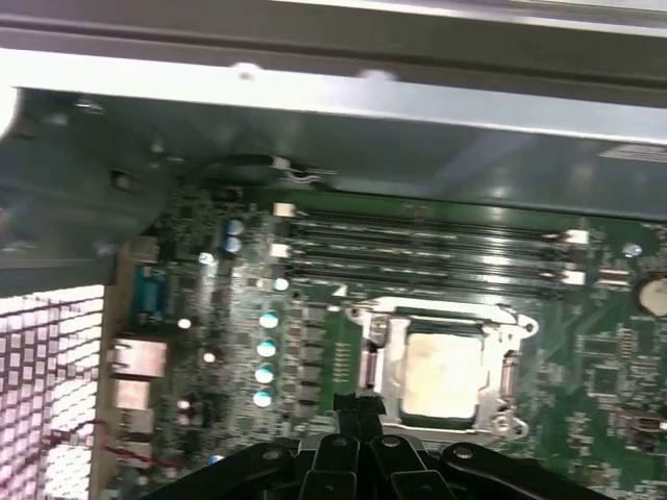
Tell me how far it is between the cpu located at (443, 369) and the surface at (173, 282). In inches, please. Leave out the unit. 6
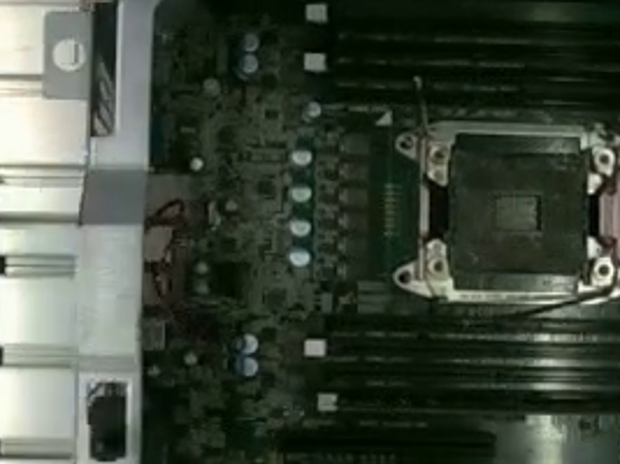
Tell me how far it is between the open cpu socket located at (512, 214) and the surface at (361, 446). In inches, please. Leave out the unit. 5
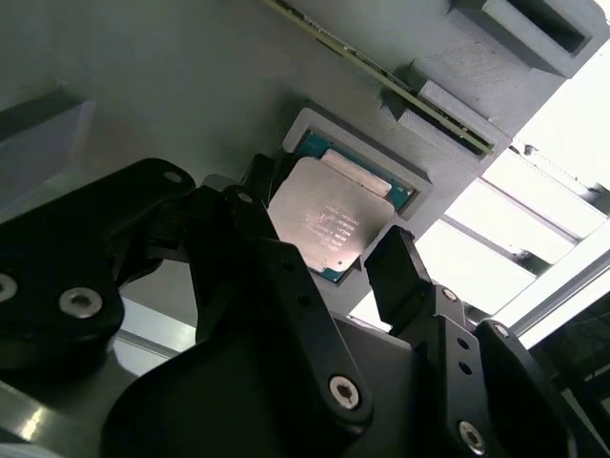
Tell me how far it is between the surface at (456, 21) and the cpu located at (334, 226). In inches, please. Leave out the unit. 3
